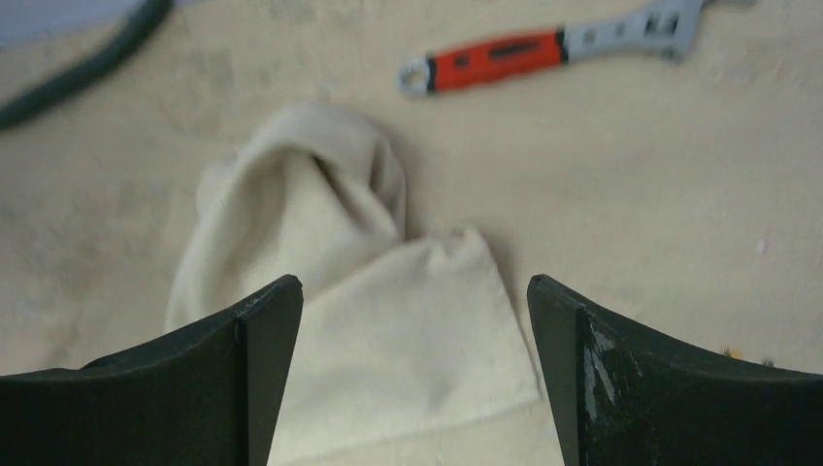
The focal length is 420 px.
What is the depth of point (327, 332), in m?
0.280
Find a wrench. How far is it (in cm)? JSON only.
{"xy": [655, 28], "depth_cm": 29.4}
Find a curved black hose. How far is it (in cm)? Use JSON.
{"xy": [76, 78], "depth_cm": 46.7}
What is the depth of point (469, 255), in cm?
28.1
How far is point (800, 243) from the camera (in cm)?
24.9
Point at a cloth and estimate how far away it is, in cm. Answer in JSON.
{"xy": [412, 363], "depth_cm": 29.0}
